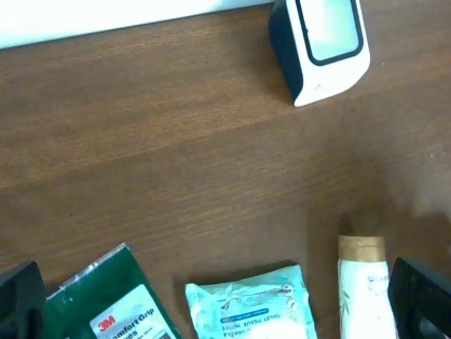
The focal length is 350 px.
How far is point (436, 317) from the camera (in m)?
0.076
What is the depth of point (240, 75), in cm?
42.4
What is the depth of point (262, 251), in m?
0.387
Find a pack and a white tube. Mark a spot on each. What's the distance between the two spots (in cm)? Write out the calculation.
Pack: pixel (250, 312), depth ≈ 34.0 cm
White tube: pixel (367, 323), depth ≈ 35.5 cm
Gap across the image ≈ 12.2 cm
Depth gap = 35.5 - 34.0 = 1.5 cm
Total distance = sqrt(gap across the image^2 + depth gap^2) = sqrt(12.2^2 + 1.5^2) = 12.3 cm
